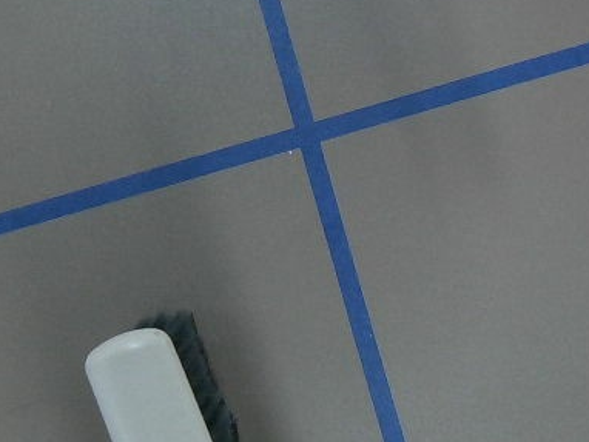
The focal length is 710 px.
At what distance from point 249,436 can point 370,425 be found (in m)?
0.060

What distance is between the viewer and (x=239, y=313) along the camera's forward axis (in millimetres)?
350

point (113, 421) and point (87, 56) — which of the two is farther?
point (87, 56)

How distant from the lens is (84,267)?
0.358 m

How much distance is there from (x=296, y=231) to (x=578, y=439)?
0.171 m

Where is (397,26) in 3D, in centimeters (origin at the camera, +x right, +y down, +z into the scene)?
(5.0, -9.4, 34.5)

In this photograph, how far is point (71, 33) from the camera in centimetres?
36.0

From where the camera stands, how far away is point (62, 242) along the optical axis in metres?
0.360

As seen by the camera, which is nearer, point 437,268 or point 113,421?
point 113,421

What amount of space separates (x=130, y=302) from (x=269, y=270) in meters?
0.069

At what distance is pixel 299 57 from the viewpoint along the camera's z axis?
349mm

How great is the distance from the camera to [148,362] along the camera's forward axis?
11.81 inches

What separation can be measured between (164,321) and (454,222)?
149 mm

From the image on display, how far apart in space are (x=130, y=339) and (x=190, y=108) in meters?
0.117

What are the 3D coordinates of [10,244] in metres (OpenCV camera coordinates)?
(-0.138, 0.012, 0.362)

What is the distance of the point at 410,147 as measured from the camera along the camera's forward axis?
0.343 m

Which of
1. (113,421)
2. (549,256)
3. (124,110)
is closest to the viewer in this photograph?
(113,421)

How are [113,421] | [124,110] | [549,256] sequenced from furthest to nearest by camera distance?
1. [124,110]
2. [549,256]
3. [113,421]

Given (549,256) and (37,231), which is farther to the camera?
(37,231)

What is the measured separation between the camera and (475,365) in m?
0.338

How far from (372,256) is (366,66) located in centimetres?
9.2

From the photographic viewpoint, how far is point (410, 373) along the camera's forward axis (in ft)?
1.120

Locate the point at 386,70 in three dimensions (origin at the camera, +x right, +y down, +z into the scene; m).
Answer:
(0.044, -0.073, 0.345)
